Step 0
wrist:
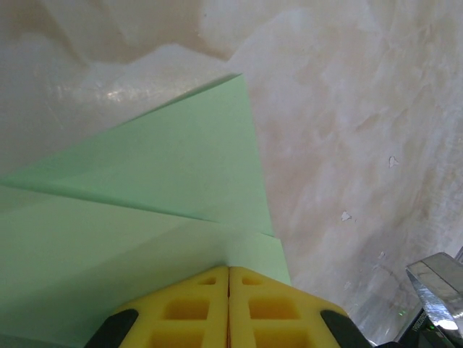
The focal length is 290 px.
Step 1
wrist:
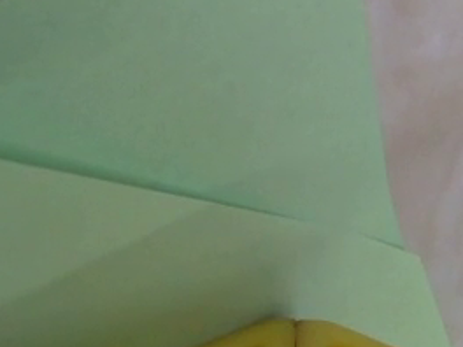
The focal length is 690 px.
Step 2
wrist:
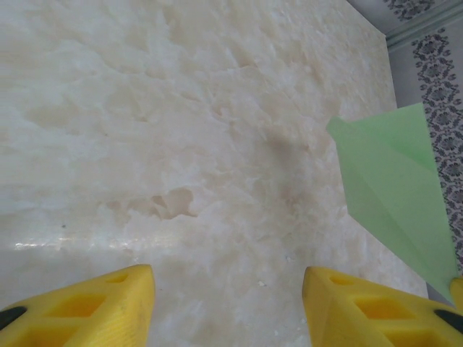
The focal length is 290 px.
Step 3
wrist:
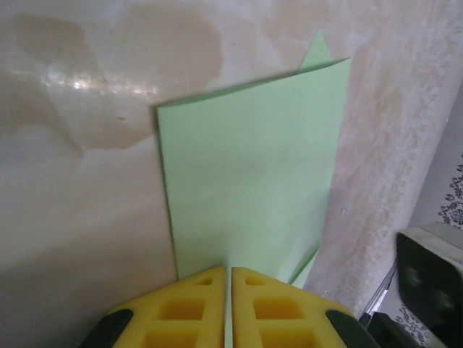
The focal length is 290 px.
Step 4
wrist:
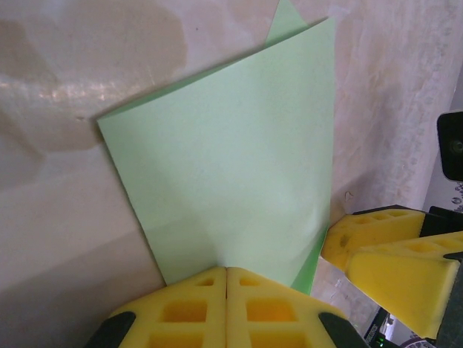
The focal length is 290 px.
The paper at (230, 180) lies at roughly three inches from the camera.
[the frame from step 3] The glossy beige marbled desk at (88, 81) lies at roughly two inches from the camera.
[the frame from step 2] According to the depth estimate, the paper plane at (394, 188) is ten inches from the camera.
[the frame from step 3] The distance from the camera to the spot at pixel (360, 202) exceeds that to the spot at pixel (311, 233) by two inches.
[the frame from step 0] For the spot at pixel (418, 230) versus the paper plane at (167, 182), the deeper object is the spot at pixel (418, 230).
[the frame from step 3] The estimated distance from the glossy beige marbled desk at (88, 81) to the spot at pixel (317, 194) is five inches.
